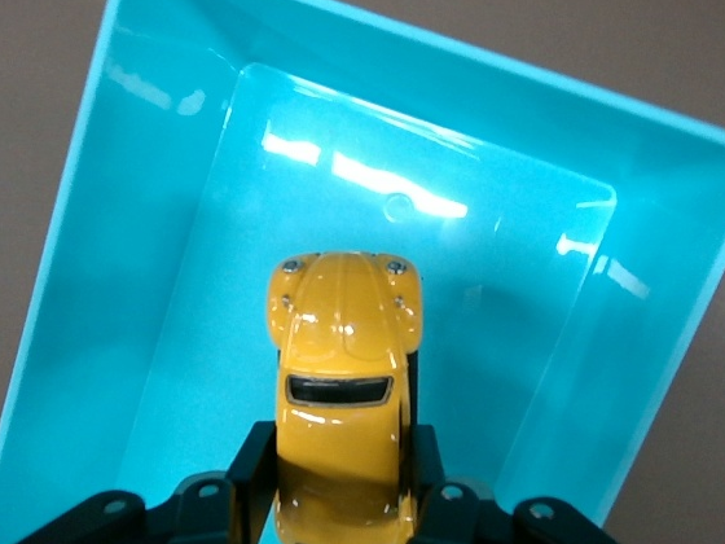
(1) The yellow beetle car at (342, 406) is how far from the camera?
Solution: 13.9 cm
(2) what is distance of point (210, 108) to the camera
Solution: 27.4 cm
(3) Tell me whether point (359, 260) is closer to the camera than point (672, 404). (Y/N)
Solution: Y
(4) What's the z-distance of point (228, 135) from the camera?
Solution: 29.2 cm
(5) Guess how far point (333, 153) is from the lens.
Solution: 28.4 cm
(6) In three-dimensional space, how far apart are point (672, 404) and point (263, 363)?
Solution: 23.5 cm
